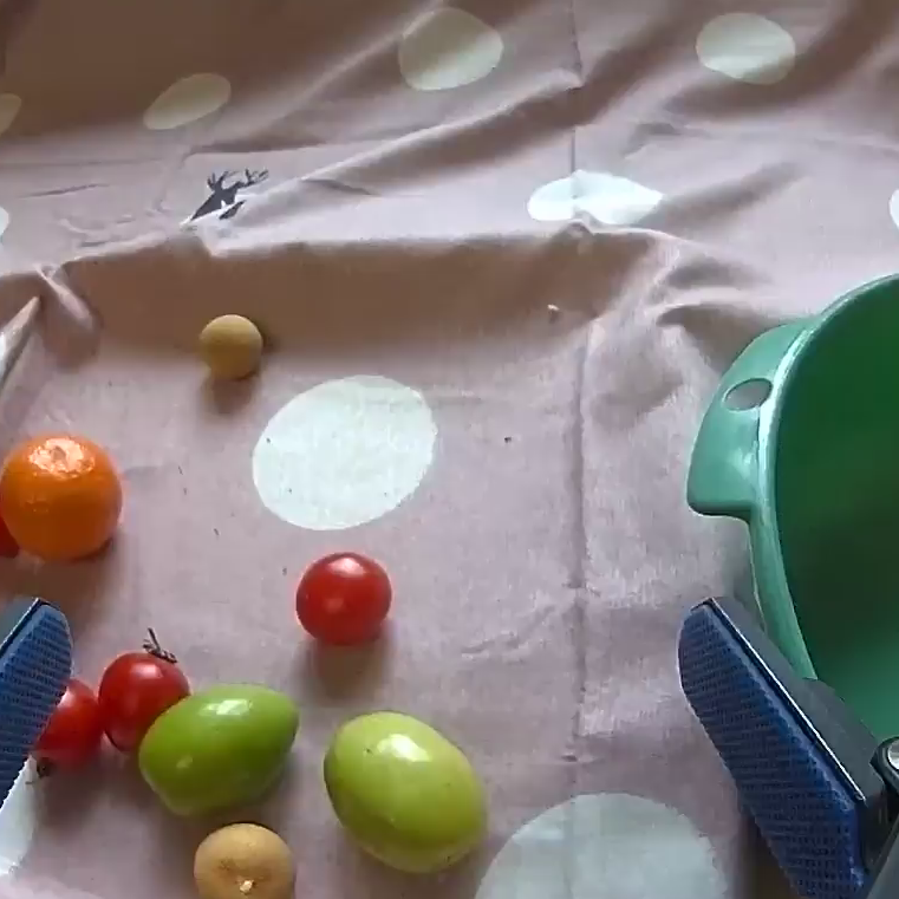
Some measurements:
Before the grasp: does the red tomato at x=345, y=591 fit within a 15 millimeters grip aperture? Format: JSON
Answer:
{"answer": false}
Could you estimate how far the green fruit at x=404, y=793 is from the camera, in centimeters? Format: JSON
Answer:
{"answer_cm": 15.0}
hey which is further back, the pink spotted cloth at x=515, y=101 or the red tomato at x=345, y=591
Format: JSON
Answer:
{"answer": "pink spotted cloth"}
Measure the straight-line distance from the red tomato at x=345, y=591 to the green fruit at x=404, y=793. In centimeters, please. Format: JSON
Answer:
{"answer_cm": 6.6}
